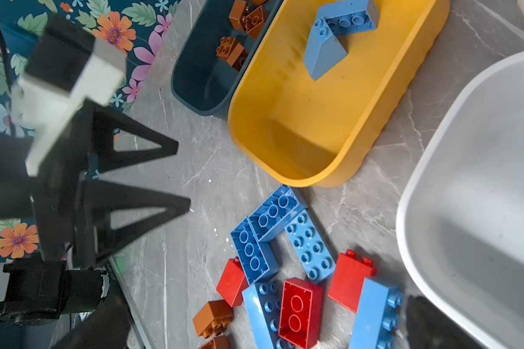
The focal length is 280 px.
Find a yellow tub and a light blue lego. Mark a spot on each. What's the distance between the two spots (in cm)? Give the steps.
Yellow tub: pixel (305, 124), depth ≈ 33.5 cm
Light blue lego: pixel (381, 297), depth ≈ 21.6 cm
Gap across the image ≈ 13.8 cm
Depth gap = 33.5 - 21.6 = 11.9 cm
Straight-line distance = √(gap across the image² + depth gap²) = √(13.8² + 11.9²) = 18.2 cm
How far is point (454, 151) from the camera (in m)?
0.201
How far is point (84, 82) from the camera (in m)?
0.174
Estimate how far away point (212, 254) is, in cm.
38.1
